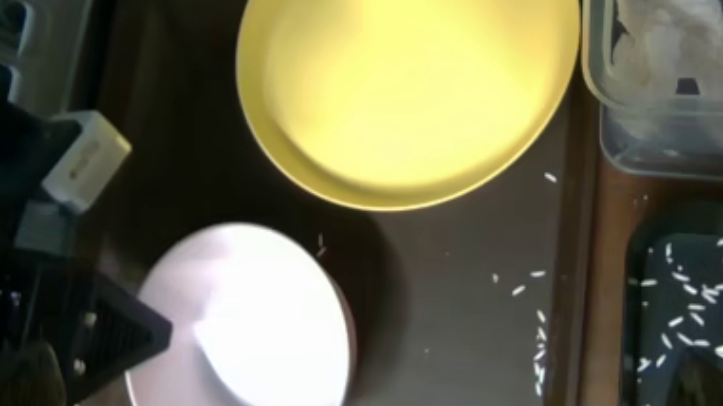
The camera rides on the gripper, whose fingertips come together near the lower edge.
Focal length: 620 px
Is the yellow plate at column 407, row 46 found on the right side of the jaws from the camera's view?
yes
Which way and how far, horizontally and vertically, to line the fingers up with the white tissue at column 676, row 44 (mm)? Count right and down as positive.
(141, -10)
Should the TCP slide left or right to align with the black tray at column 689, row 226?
right
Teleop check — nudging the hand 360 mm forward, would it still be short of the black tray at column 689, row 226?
no
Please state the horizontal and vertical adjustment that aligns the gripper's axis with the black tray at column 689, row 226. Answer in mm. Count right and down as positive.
(148, 65)
